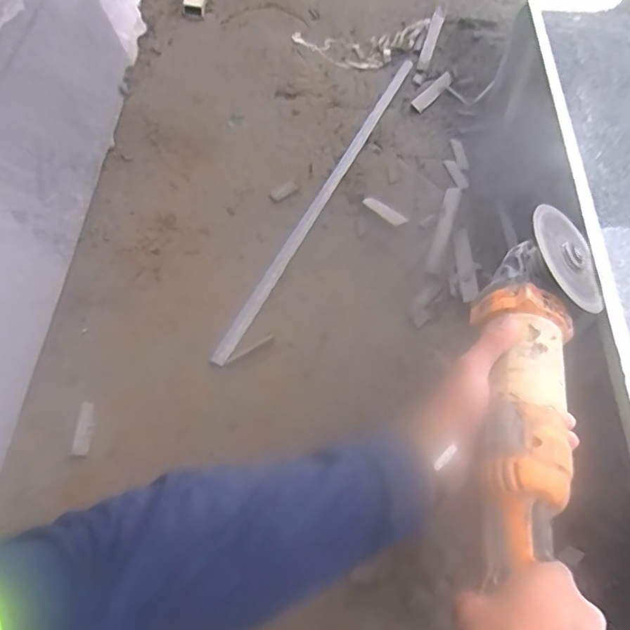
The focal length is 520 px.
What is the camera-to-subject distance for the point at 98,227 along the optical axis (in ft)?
2.502

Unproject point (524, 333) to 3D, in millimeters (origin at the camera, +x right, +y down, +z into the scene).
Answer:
(167, 15, 413)

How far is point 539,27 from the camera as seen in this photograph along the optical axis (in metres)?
0.692

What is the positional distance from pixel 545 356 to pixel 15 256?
62.7 cm

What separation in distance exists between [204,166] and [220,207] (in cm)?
10.7

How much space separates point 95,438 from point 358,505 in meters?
0.378

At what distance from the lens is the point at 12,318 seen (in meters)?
0.629

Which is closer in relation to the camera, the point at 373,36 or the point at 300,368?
the point at 300,368

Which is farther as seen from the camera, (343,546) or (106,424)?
(106,424)

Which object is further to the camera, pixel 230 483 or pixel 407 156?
pixel 407 156

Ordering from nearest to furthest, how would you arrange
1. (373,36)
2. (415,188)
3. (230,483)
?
1. (230,483)
2. (415,188)
3. (373,36)

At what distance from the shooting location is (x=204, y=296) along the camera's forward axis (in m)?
0.727

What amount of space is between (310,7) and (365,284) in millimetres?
769

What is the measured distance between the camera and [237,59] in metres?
1.033

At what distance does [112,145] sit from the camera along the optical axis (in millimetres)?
865

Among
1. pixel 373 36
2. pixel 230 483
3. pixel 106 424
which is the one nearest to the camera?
pixel 230 483

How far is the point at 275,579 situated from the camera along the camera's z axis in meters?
0.293

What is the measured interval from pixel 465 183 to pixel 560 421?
526mm

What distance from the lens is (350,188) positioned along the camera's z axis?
84.7cm

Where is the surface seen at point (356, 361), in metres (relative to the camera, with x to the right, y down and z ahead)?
(0.052, 0.059, 0.654)

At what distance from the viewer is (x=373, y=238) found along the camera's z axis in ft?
2.583

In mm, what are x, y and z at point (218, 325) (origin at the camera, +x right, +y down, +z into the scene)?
(-130, 15, 697)

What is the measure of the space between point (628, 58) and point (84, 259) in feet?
2.516
